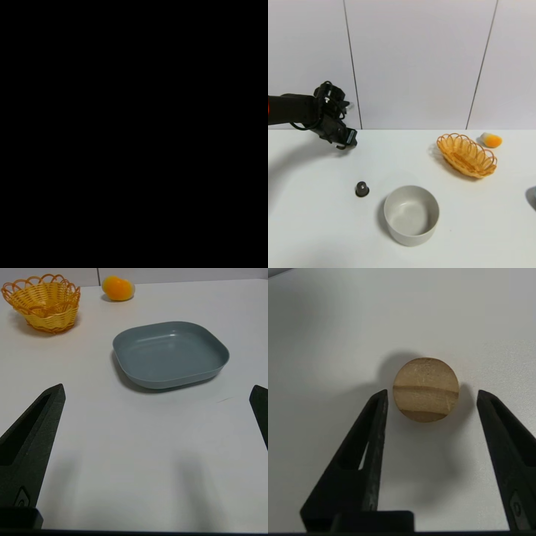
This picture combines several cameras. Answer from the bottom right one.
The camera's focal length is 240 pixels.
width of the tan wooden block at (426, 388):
33 millimeters.
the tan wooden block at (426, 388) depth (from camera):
120 millimeters.
